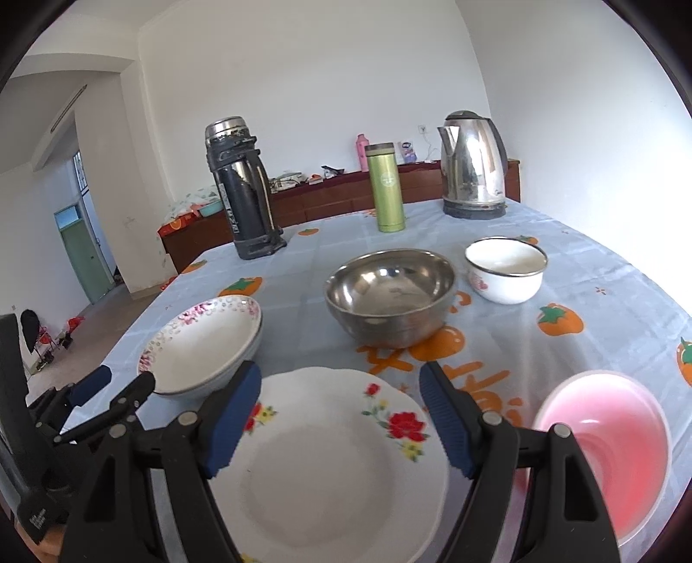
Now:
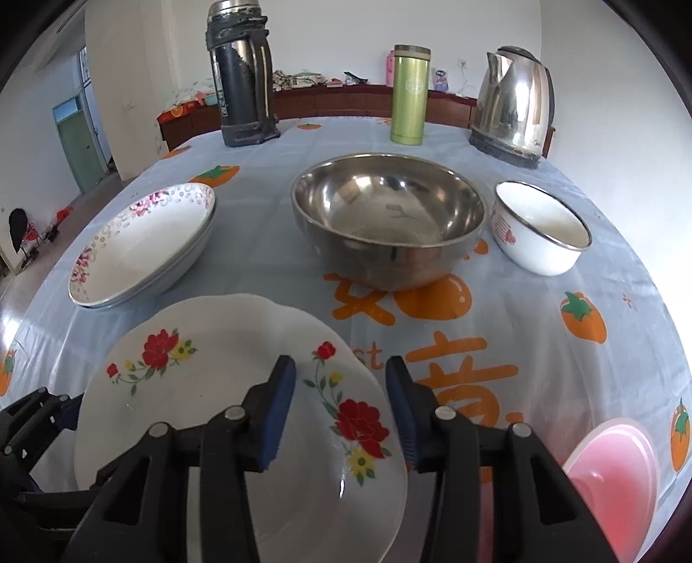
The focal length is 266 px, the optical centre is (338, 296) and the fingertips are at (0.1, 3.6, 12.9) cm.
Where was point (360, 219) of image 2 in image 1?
[373, 304]
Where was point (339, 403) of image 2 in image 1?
[389, 418]
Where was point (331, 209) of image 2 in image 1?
[352, 300]
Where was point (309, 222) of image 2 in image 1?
[341, 311]
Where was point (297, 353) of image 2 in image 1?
[352, 396]
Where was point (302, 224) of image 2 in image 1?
[335, 313]
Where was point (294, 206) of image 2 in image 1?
[327, 302]
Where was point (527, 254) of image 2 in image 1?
[501, 292]
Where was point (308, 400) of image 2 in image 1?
[367, 424]
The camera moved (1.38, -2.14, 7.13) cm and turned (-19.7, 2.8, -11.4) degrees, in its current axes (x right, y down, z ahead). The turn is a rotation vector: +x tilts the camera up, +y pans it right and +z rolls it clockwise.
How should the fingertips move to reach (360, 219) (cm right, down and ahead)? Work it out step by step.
Same point in image 1: (373, 304)
Lens distortion: small
Without the rotation = (373, 304) rotated by (19.7, -2.8, 11.4) degrees = (368, 216)
Parallax in x = 368 - 360 = 8 px, too small to triangulate
Estimated depth ≈ 18.8 cm
Right of the camera ≈ 1.6 cm
Down from the camera ≈ -5.6 cm
Offset = (right, down, depth) - fingertips = (1.6, -5.6, 18.8) - (0.1, 3.6, 12.9) = (1.5, -9.2, 5.9) cm
Is that point where the fingertips would close? no
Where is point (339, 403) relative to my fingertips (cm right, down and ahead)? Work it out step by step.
Same point in image 1: (389, 418)
Lens distortion: too large to triangulate
Estimated depth ≈ 11.0 cm
Right of the camera ≈ 0.0 cm
Down from the camera ≈ 4.7 cm
Offset = (right, down, depth) - fingertips = (0.0, 4.7, 11.0) - (0.1, 3.6, 12.9) = (-0.1, 1.1, -1.9) cm
Is that point where the fingertips would close? yes
